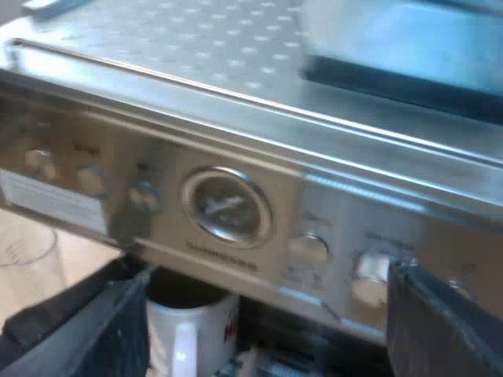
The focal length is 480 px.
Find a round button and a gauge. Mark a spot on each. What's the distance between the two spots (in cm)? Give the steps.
Round button: pixel (308, 247), depth ≈ 22.4 cm
Gauge: pixel (221, 199), depth ≈ 22.8 cm
Gap in the image plane ≈ 4.7 cm
Depth gap = 22.8 - 22.4 = 0.4 cm
Distance = √(gap in the image plane² + depth gap²) = √(4.7² + 0.4²) = 4.7 cm
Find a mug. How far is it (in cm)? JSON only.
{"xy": [191, 313], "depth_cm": 34.6}
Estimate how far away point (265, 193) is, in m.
0.215
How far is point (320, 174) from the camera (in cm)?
20.0
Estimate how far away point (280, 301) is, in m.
0.252
